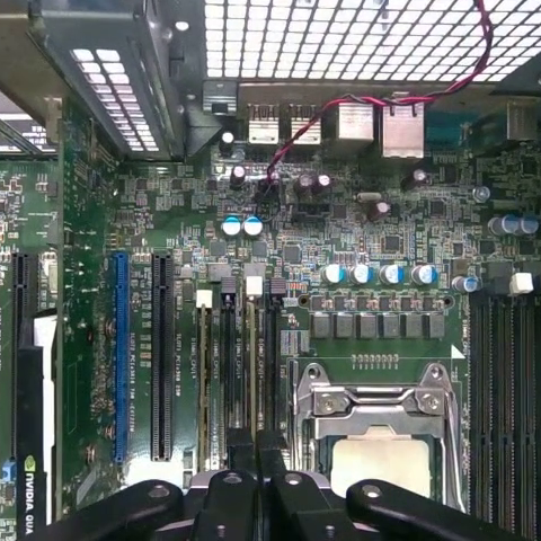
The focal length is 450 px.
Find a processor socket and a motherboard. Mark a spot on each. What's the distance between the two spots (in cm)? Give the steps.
Processor socket: at (386, 451), depth ≈ 19.4 cm
Motherboard: at (373, 224), depth ≈ 20.4 cm
Difference in the image plane ≈ 10.0 cm
Depth difference = 20.4 - 19.4 = 1.0 cm
Total distance = √(difference in the image plane² + depth difference²) = √(10.0² + 1.0²) = 10.0 cm
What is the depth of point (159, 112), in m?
0.149
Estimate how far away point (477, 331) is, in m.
0.198
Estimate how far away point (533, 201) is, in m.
0.206
